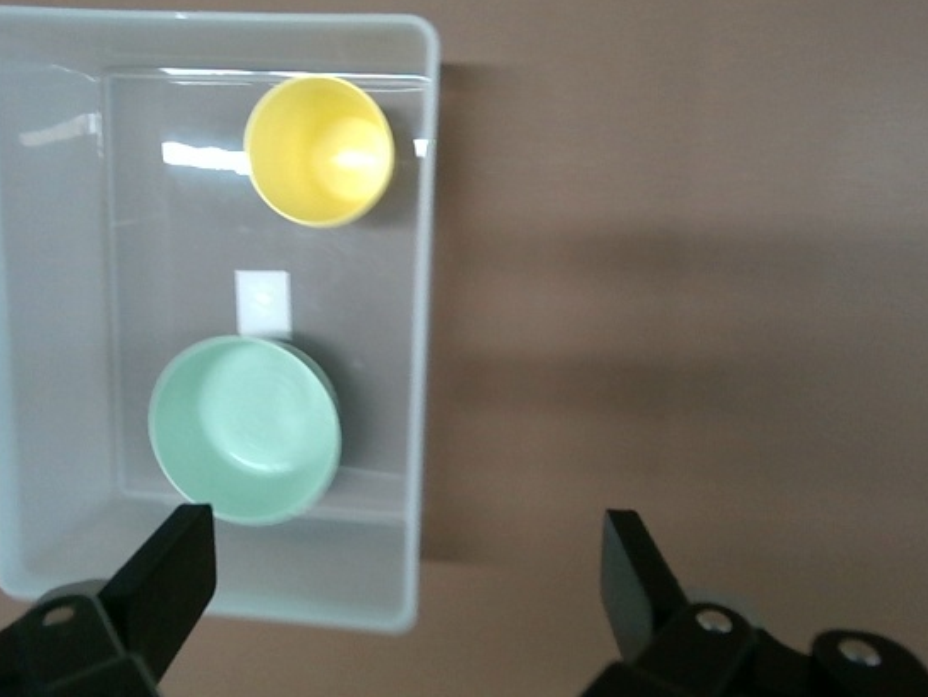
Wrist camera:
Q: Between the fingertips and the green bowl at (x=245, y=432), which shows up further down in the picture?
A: In the picture, the fingertips appear further down.
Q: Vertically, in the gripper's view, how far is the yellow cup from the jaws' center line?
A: Nudge it 138 mm up.
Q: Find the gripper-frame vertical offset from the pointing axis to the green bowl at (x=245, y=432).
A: Move 56 mm down.
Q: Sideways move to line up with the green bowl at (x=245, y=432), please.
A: Close to 132 mm left.
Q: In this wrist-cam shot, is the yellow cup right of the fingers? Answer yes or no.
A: no
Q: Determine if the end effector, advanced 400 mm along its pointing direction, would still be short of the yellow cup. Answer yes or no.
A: no
